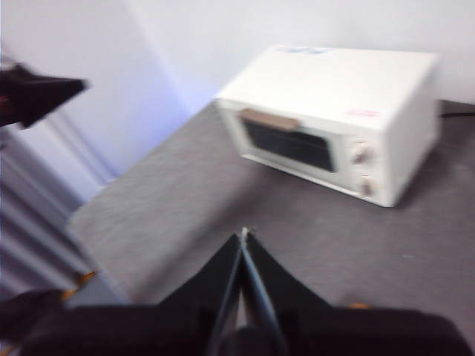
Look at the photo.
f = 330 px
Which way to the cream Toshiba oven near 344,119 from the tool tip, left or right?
Easy: right.
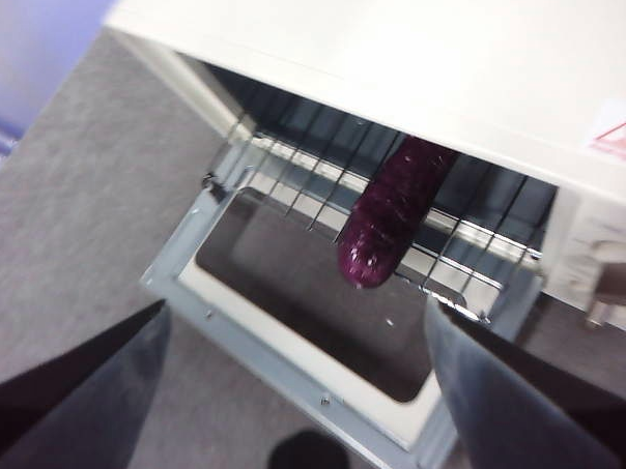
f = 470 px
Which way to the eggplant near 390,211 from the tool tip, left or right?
Easy: right.
